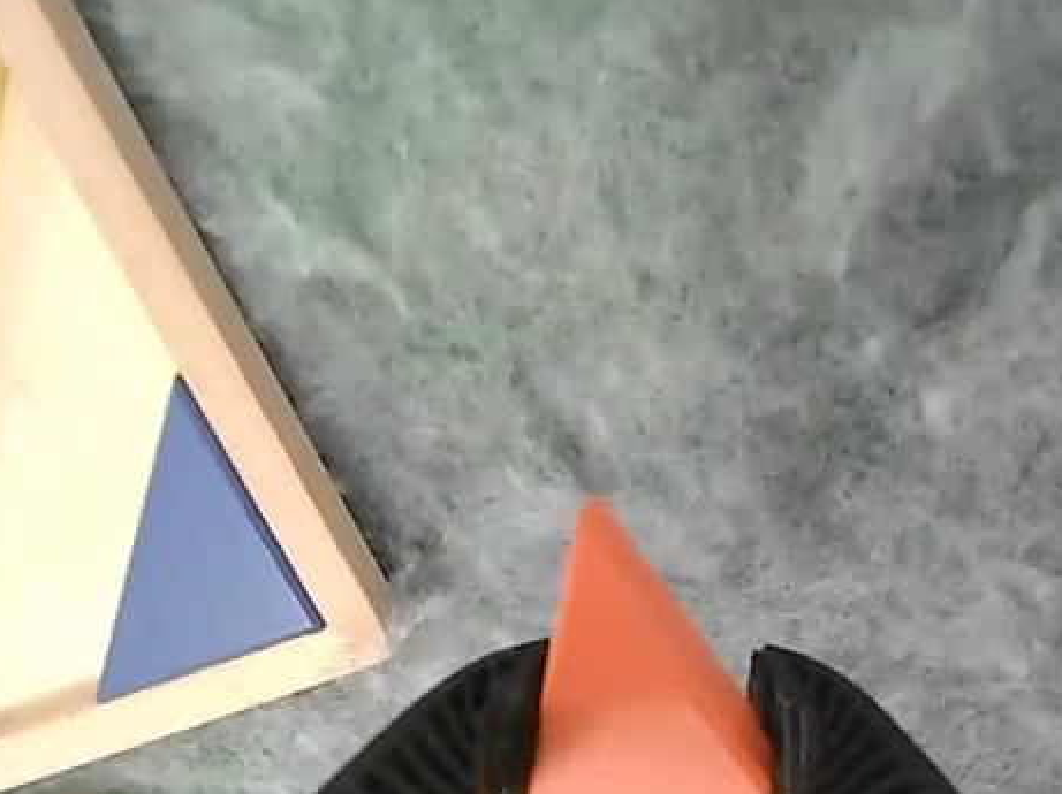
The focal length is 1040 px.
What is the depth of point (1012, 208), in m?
0.161
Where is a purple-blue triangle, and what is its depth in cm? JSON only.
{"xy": [213, 590], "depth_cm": 19.1}
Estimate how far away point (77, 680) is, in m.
0.206
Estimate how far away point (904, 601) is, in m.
0.189
